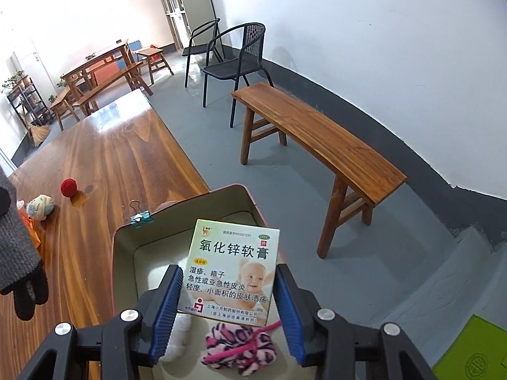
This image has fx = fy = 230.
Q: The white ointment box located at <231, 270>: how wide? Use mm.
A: Approximately 43 mm.
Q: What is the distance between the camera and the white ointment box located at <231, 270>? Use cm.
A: Approximately 11 cm.
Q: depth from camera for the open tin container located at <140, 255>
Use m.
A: Approximately 0.31 m.
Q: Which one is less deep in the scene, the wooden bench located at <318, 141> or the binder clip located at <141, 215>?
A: The binder clip.
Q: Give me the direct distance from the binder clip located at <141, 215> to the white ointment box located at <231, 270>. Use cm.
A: Approximately 20 cm.
